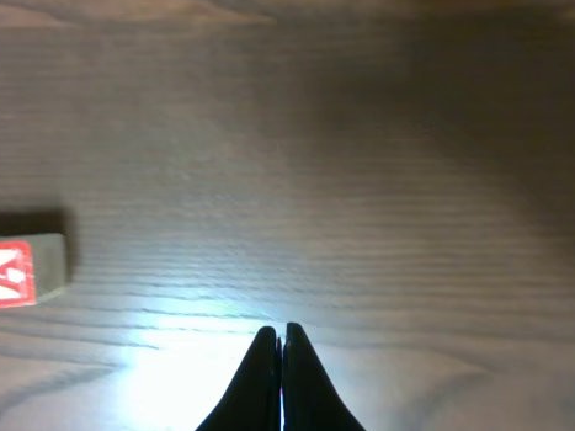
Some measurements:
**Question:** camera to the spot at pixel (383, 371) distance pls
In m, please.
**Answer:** approx. 0.210 m

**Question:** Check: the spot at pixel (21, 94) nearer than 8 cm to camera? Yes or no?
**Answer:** no

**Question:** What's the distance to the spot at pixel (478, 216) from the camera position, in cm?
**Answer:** approx. 20.6 cm

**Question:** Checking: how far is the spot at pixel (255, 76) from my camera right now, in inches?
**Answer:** approx. 7.9 in

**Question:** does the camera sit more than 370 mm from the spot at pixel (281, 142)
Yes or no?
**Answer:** no

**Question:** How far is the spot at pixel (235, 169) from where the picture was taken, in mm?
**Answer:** approx. 203 mm

